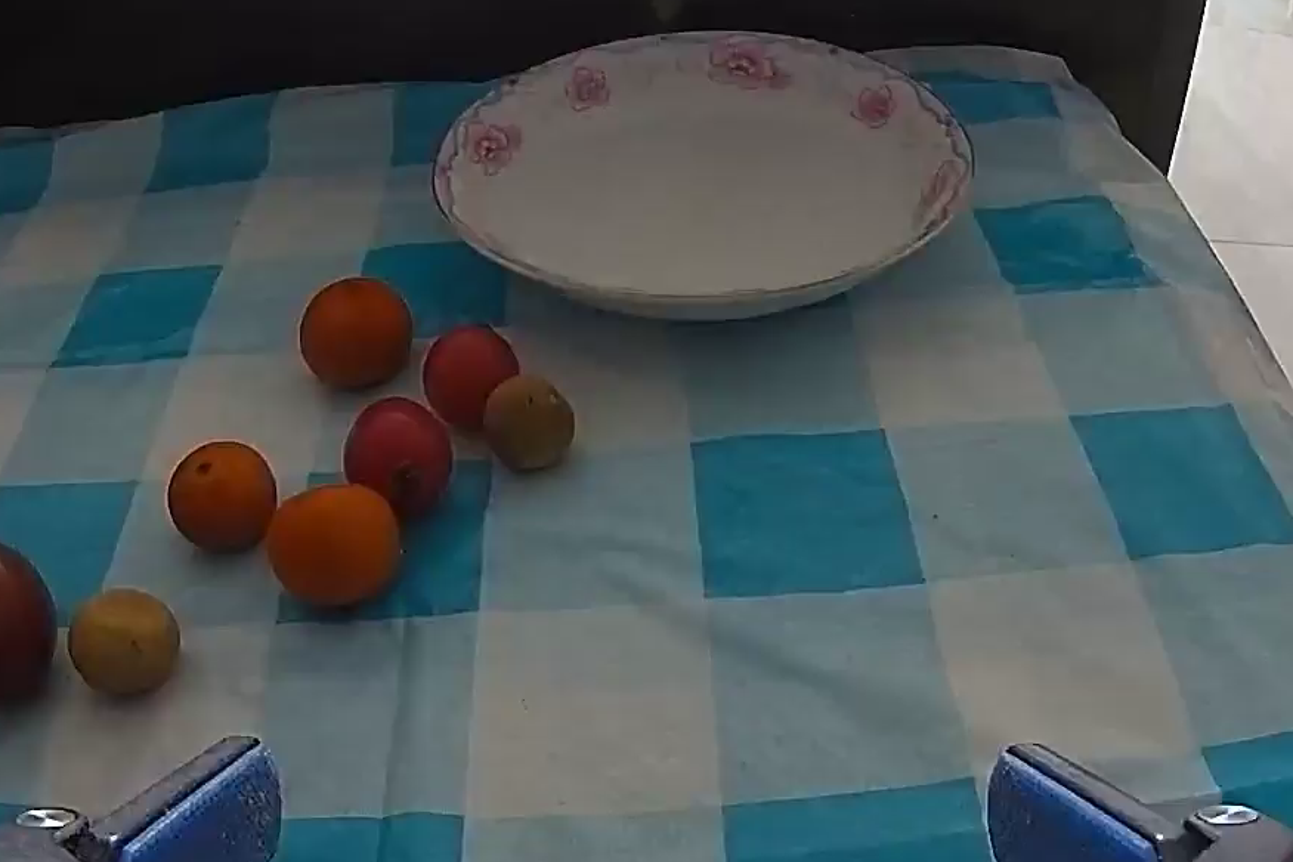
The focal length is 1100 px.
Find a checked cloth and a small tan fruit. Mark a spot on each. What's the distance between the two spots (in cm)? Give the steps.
Checked cloth: pixel (792, 627), depth ≈ 25.8 cm
Small tan fruit: pixel (529, 423), depth ≈ 29.1 cm
Gap in the image plane ≈ 8.3 cm
Depth gap = 29.1 − 25.8 = 3.3 cm
Straight-line distance = √(gap in the image plane² + depth gap²) = √(8.3² + 3.3²) = 8.9 cm
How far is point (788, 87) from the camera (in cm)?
40.7
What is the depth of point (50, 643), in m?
0.248
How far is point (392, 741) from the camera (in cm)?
24.3
